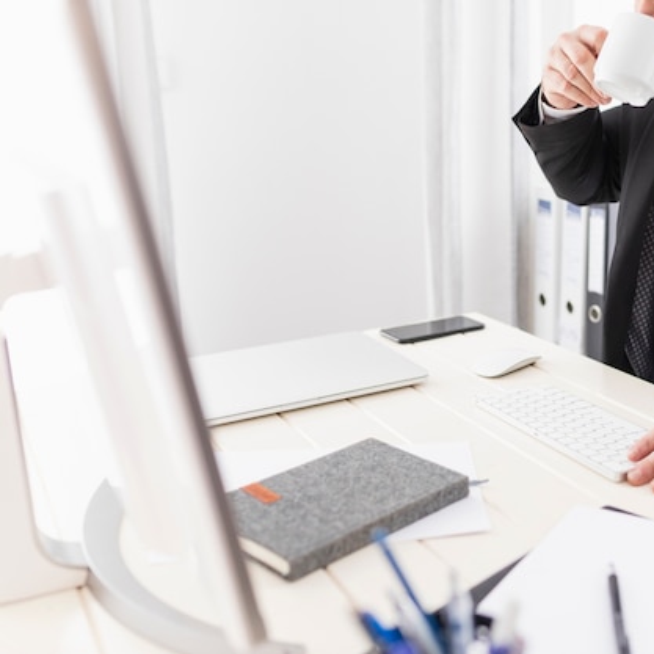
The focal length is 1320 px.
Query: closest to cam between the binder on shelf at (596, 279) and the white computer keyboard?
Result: the white computer keyboard
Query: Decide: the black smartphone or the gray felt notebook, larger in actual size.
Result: the gray felt notebook
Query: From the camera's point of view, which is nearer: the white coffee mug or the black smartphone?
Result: the white coffee mug
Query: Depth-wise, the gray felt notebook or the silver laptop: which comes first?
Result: the gray felt notebook
